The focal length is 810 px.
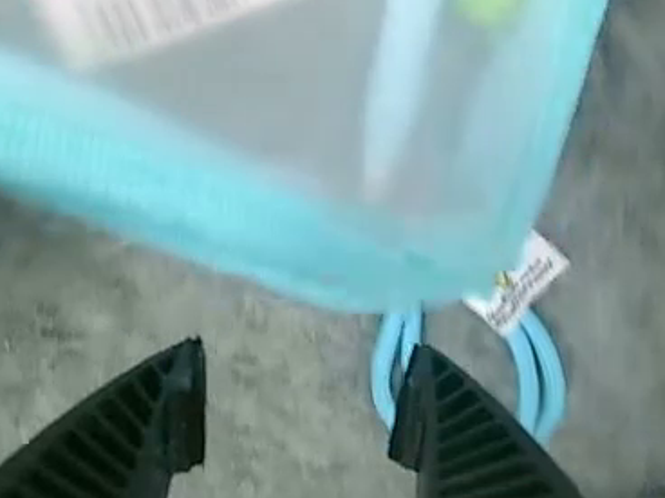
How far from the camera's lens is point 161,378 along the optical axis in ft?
0.359

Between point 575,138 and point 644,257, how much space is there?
4.2 centimetres

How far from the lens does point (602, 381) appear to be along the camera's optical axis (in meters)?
0.253

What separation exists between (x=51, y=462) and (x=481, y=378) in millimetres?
177

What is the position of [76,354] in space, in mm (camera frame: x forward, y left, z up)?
(235, 75, -31)

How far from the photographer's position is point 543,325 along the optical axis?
0.245 meters

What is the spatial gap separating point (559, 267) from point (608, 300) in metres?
0.019

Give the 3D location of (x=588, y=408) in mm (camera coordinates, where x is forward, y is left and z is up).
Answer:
(256, -78, -49)

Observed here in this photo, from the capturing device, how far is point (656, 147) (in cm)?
23.0

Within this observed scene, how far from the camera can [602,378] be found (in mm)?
253

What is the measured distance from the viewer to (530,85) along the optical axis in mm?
168

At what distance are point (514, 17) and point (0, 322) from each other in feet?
0.526

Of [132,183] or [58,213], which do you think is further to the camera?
[58,213]

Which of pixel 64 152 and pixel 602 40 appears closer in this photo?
pixel 64 152

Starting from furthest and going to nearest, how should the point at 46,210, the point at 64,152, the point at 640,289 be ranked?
the point at 640,289, the point at 46,210, the point at 64,152

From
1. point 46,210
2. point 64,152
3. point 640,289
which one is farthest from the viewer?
point 640,289

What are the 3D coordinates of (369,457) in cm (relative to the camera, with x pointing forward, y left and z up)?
(25.5, -1.1, -6.5)

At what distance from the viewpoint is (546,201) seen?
0.233 meters

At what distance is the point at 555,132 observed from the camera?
167mm

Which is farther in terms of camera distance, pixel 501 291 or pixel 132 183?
pixel 501 291

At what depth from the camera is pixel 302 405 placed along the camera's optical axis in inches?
9.74

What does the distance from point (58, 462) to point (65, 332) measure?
147mm

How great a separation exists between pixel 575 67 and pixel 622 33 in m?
0.062
